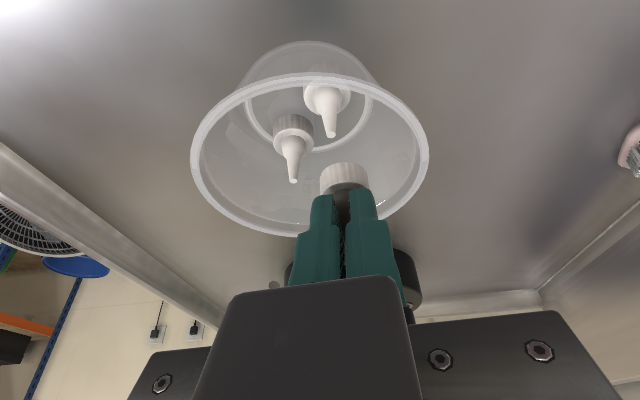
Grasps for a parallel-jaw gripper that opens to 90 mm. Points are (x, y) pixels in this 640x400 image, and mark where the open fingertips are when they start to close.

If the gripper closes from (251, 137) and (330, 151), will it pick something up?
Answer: Yes

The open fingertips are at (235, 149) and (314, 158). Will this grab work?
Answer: No

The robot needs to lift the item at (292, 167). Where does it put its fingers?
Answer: [[255, 142], [329, 141]]

